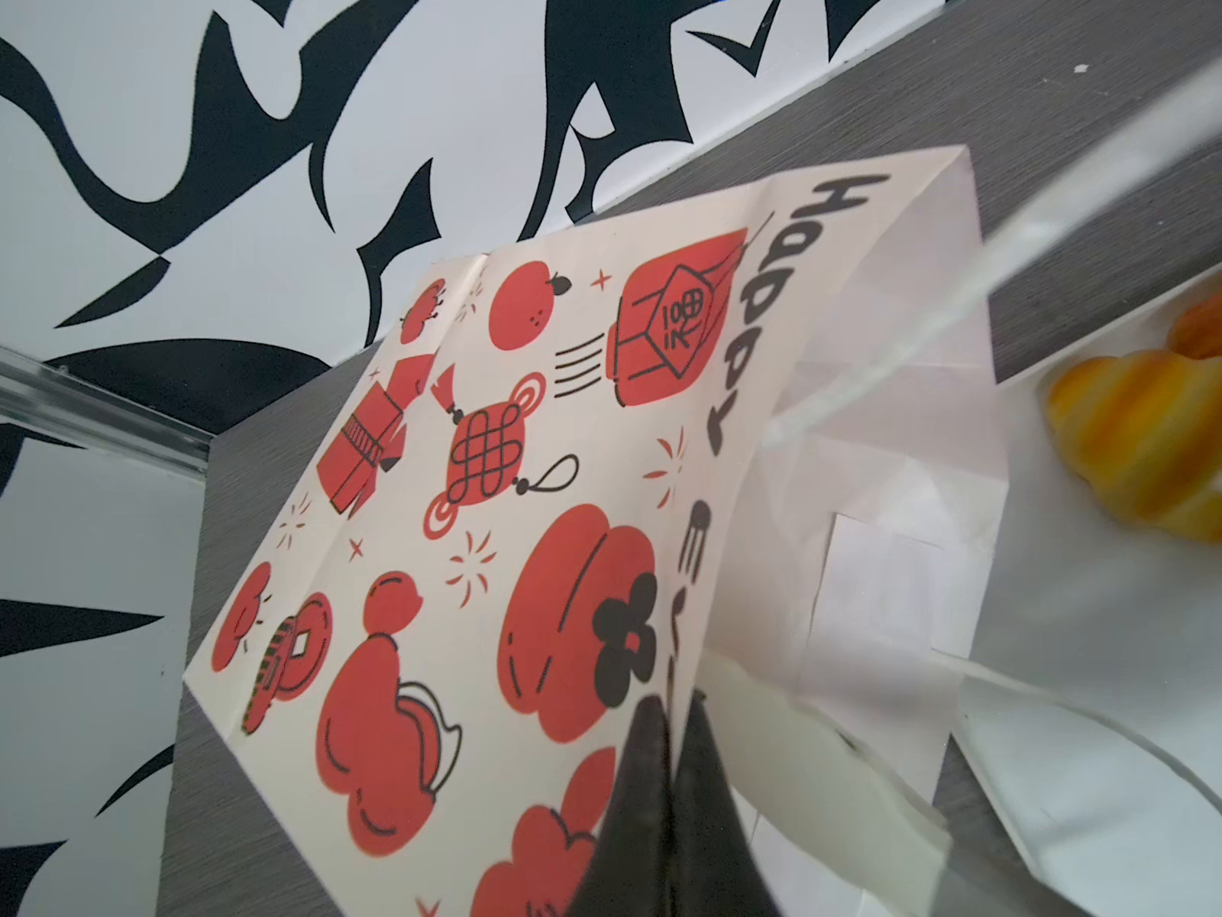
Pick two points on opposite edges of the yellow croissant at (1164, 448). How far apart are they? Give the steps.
Real size ≈ 6.6 cm
Edges: (1162, 529), (1167, 352)
Size in the image = √((1167 − 1162)² + (529 − 352)²) = 177 px
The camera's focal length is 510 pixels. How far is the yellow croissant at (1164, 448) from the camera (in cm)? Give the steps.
Distance = focal length × real size / size in the image = 510 × 6.6 / 177 = 19.0 cm
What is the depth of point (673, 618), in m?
0.092
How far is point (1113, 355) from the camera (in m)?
0.247
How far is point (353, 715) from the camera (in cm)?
15.9
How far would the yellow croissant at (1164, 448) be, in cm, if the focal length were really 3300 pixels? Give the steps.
Distance = focal length × real size / size in the image = 3300 × 6.6 / 177 = 123.1 cm
